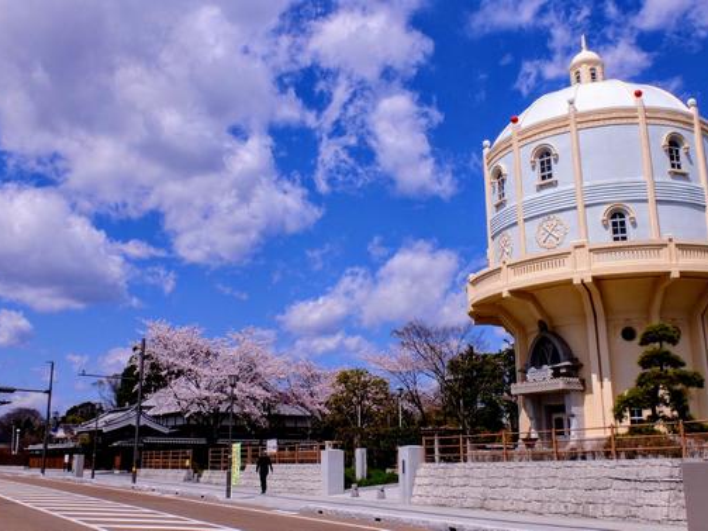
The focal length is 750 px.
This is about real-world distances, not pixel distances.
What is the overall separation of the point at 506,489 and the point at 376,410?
24786 millimetres

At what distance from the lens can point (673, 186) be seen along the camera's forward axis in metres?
26.6

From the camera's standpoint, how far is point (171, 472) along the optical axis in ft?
143

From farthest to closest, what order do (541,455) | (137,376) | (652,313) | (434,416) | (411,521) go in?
(137,376), (434,416), (652,313), (541,455), (411,521)

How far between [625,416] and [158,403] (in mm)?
38520

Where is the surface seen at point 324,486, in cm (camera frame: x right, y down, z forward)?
(-113, 844, 2866)

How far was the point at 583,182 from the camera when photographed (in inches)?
1065

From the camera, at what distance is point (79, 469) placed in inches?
1884

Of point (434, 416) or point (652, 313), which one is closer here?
point (652, 313)

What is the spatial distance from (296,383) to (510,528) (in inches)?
1812

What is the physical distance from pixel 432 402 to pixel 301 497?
85.3ft

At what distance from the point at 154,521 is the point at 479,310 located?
1622 centimetres

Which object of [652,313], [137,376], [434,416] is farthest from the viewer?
[137,376]

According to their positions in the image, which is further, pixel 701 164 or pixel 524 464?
pixel 701 164

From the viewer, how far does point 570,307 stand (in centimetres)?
2685

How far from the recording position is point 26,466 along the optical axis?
73.5 meters

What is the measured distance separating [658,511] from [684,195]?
13799mm

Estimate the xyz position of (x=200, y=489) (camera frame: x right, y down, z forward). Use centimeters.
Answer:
(-683, 997, 3352)

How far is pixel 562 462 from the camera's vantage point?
63.6 ft

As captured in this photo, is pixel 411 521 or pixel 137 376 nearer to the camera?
pixel 411 521

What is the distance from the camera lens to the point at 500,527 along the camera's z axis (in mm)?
15399

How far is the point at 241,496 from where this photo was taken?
28.6 m

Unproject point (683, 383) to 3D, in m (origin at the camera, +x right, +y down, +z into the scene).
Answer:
(9.20, 3.30, 20.79)
